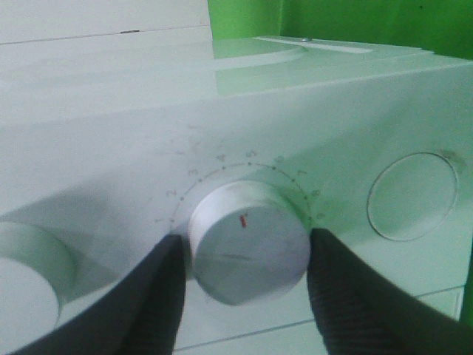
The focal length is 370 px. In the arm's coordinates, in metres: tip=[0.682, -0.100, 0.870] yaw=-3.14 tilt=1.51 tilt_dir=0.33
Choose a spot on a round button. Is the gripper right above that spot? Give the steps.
Round button: pixel (250, 244)
Where the gripper would land: (237, 260)
Offset right in the image ≈ 0.006 m
Offset up in the image ≈ 0.015 m
Image right, in the arm's axes = (cos(yaw), sin(yaw)) = (cos(-3.14), sin(-3.14)) = (-1.000, -0.002)
Image up, in the arm's axes = (-sin(yaw), cos(yaw)) = (0.002, -1.000)
Move = offset right × image right + offset up × image up = 0.006 × (-1.000, -0.002) + 0.015 × (0.002, -1.000) = (-0.006, -0.015) m
Target = tip + move = (0.682, -0.100) + (-0.006, -0.015) = (0.676, -0.115) m
Distance to move = √((-0.006)² + (-0.015)²) = 0.016 m
Lined up (within 0.02 m)? 0.016 < 0.02, so yes
